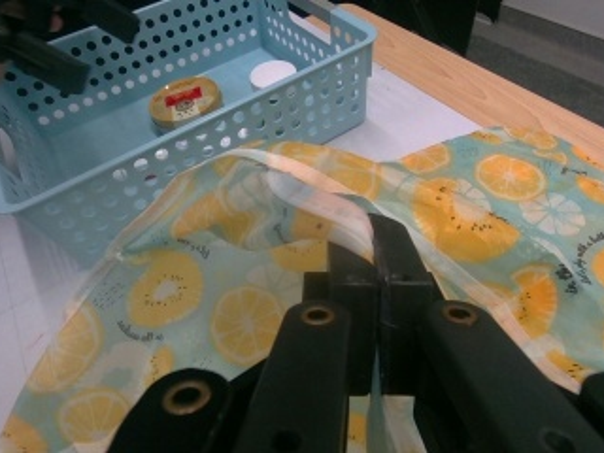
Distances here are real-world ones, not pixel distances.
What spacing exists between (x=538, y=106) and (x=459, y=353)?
0.407 meters

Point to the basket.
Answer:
(68, 180)

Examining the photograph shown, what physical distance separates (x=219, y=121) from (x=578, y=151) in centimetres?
28.3

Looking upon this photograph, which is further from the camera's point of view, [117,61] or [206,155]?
[117,61]

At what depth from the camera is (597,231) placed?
0.263 m

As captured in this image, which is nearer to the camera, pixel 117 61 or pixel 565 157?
pixel 565 157

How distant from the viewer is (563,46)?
1449mm

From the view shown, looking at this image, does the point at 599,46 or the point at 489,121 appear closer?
the point at 489,121

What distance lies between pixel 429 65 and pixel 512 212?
0.244m

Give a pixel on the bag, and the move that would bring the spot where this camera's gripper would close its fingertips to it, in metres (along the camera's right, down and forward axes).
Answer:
(514,210), offset (0.138, -0.018, 0.175)

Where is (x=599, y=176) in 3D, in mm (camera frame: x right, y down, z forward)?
(224, -38, 294)

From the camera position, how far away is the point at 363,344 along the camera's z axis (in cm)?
8.1

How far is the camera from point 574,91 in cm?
130.4

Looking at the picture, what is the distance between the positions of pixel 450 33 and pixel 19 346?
1475 mm

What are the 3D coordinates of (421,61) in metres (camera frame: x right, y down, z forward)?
(0.139, -0.191, 0.465)

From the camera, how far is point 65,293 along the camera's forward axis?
311mm

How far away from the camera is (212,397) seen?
0.188 feet

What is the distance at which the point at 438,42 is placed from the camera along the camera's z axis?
1389 millimetres

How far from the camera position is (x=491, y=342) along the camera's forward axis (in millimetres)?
63
